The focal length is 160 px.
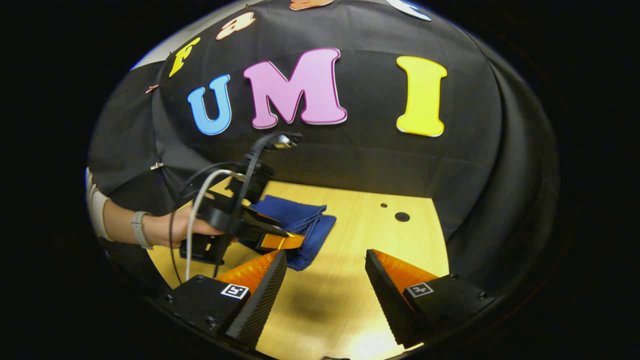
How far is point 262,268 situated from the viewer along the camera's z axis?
0.105m

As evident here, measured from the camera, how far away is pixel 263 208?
0.569m

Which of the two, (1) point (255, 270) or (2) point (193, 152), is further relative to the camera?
(2) point (193, 152)

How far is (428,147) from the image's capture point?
1.302 feet

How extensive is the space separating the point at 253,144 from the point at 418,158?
656 mm

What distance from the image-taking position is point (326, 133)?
1.659ft

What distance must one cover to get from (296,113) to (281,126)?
88 millimetres

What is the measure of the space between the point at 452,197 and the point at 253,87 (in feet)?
2.989

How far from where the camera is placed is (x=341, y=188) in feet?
2.143

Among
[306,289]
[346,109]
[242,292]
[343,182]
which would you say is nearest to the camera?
[242,292]

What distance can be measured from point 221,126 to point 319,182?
1.927ft

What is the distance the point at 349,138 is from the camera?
0.487 meters

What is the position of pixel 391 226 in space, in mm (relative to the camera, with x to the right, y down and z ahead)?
(216, 147, 442)

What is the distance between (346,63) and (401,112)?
22.5 centimetres

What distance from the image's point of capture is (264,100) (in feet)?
1.625

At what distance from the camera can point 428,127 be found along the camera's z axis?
1.172 ft

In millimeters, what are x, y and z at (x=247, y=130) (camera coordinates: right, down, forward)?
(-320, -266, 610)

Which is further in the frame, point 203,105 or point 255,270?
point 203,105

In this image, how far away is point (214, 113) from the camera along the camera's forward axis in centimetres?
59.8

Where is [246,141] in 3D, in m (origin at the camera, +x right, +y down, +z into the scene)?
(-0.341, -0.220, 0.655)

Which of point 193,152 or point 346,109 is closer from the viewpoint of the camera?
point 346,109

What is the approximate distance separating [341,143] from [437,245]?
1.556 ft

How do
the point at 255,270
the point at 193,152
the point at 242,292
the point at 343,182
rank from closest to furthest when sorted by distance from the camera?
1. the point at 242,292
2. the point at 255,270
3. the point at 343,182
4. the point at 193,152
